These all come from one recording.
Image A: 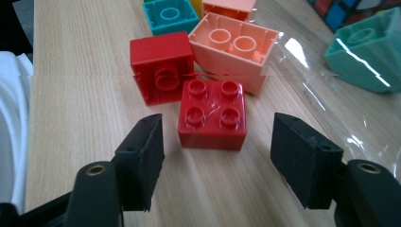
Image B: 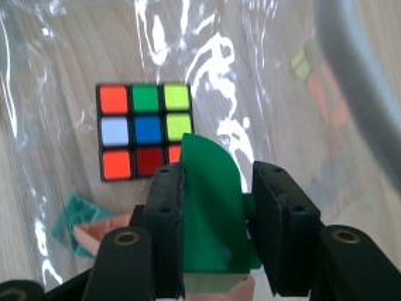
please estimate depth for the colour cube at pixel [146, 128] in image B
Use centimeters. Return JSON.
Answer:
{"result_cm": 17.7}
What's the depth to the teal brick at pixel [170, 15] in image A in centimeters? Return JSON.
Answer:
{"result_cm": 13.8}
